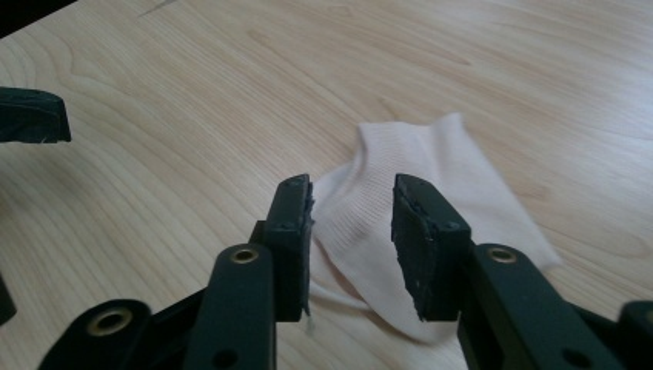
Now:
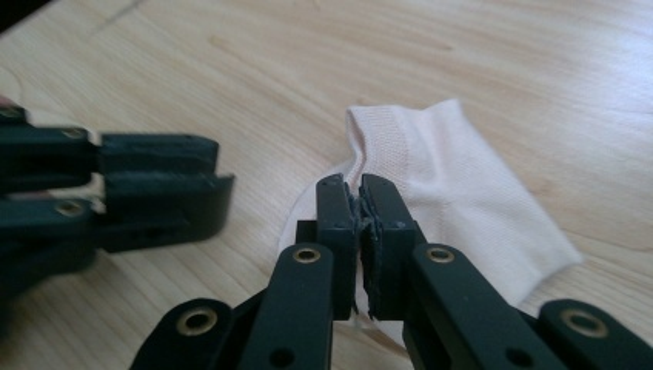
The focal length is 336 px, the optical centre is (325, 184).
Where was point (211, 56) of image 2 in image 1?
[249, 47]
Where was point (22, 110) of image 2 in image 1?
moved
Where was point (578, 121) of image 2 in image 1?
[578, 138]
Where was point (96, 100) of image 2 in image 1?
[139, 75]
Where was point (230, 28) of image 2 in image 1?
[268, 24]
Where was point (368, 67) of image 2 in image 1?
[392, 71]
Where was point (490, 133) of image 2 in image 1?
[496, 141]
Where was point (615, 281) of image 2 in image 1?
[595, 279]
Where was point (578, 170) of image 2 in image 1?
[573, 181]
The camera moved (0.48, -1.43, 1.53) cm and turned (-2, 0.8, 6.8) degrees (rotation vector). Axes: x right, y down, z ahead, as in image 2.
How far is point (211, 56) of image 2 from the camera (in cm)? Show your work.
Match in image 1: (249, 47)
Lens distortion: small
Corrected for the turn = (249, 47) rotated by (2, -0.8, -6.8) degrees = (226, 43)
Shift in x = 226 - 211 = 15 px
Pixels from centre = 226 - 325 = -99 px
Depth = (focal length * move right - pixels from centre * move ahead) / shift = (336 * 0.48 - (-99) * 1.53) / 15 = (161.28 - (-151.47)) / 15 = 312.75 / 15 = 20.9 cm
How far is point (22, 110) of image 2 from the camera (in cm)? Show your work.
Match in image 1: it moved, so can't triangulate
Depth by eye ~ 11.7 cm
